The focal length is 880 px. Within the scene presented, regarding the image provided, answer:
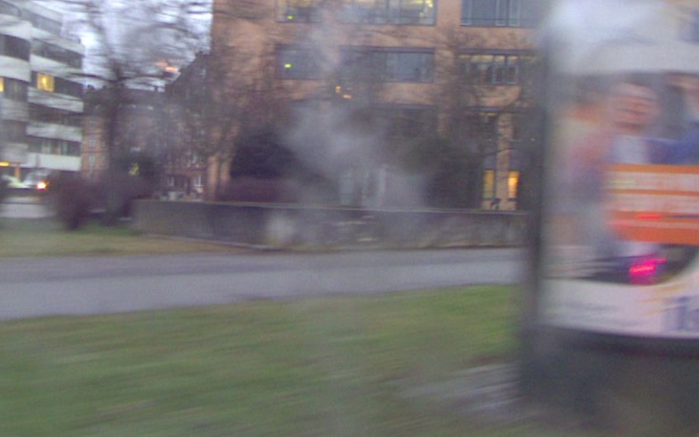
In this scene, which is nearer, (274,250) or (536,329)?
(536,329)

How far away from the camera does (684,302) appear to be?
12378 millimetres

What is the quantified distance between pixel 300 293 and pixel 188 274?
2042mm

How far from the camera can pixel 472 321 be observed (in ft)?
30.8

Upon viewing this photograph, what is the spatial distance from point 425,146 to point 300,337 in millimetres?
23900

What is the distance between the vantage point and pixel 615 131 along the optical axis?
38055mm

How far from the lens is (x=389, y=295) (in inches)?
417

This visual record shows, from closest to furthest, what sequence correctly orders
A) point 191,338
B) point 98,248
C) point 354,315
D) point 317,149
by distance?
1. point 191,338
2. point 354,315
3. point 98,248
4. point 317,149

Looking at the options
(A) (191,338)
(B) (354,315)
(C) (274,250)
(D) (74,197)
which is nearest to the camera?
(A) (191,338)

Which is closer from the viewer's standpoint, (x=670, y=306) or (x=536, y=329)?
(x=536, y=329)

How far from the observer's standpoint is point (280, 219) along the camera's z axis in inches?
675

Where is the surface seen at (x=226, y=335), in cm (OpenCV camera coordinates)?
(-104, 95, 744)

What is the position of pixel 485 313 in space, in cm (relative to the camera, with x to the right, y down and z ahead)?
(143, 99, 1004)

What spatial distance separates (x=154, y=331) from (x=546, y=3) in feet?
12.5

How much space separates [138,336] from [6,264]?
552 centimetres

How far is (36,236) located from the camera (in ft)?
52.6

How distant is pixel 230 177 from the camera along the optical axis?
2416 cm

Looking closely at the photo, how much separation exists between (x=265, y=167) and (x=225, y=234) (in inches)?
350

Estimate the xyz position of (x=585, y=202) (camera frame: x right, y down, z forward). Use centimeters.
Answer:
(1428, -103, 5842)

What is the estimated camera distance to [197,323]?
7734 mm

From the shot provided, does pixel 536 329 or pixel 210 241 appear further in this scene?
pixel 210 241

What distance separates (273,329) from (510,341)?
1.97 m

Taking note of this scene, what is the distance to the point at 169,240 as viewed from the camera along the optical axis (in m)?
16.9
